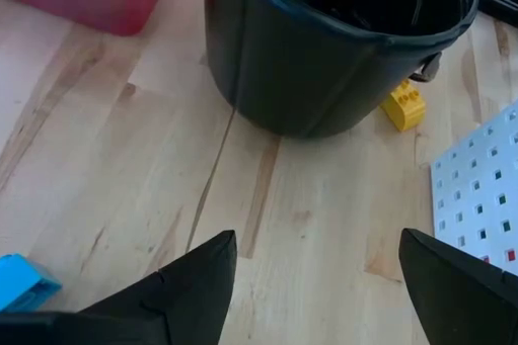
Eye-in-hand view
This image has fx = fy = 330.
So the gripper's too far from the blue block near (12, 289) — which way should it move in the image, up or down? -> Down.
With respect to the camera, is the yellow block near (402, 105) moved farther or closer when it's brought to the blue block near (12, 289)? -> Closer.
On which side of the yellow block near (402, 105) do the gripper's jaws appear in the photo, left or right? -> Left.
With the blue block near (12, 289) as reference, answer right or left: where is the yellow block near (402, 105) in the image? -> Right.
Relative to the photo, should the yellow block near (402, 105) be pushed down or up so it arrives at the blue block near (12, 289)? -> Down.
